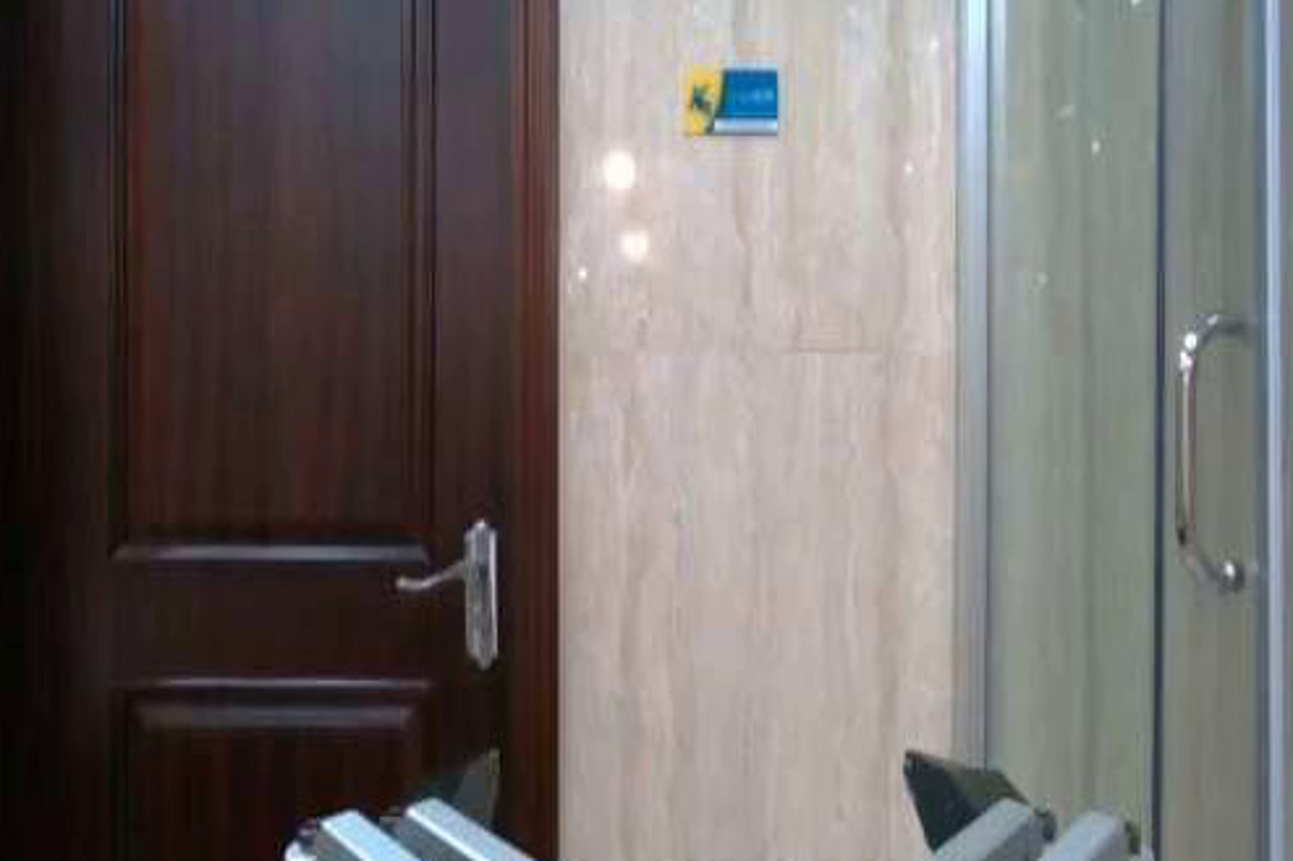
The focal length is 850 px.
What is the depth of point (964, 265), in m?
1.07
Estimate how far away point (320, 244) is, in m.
1.16
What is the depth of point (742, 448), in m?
1.08
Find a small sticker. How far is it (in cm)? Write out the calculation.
Location: (731, 100)
Edges: (684, 102), (778, 102)
Size in the image = 778 − 684 = 94 px
Actual size ≈ 12.0 cm
Distance = focal length × actual size ÷ size in the image = 850 × 12.0 ÷ 94 = 108.5 cm
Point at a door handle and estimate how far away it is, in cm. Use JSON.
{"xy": [475, 571], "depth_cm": 115.2}
